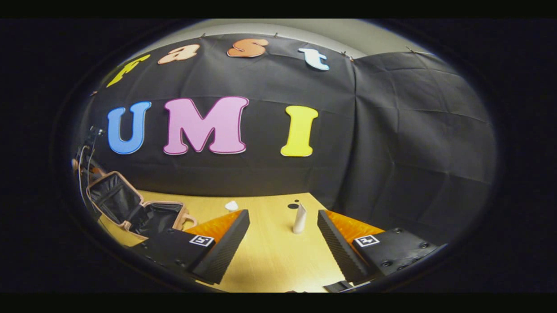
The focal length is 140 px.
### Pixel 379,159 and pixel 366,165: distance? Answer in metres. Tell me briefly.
Roughly 0.092 metres.

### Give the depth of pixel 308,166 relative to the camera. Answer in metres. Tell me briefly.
Depth: 0.649 metres.

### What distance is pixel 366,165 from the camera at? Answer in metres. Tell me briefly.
Estimated at 0.630 metres.

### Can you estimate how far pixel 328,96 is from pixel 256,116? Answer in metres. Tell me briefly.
Best guess: 0.363 metres.

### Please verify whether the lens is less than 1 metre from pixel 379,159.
Yes

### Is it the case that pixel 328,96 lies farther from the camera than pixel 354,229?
Yes

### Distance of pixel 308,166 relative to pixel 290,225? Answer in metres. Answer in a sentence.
I get 0.332 metres.

